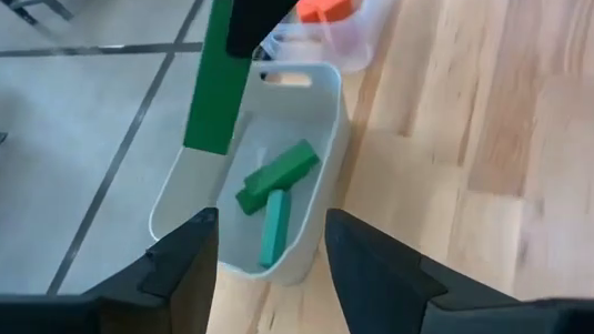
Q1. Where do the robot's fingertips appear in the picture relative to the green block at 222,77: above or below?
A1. below

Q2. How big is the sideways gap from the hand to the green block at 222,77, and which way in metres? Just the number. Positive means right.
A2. -0.021

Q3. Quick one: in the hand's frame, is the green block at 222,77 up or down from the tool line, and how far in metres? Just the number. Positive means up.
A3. 0.036

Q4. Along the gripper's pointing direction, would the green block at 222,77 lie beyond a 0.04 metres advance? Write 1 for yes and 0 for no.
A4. 1

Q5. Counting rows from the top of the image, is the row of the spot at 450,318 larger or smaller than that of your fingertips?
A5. larger

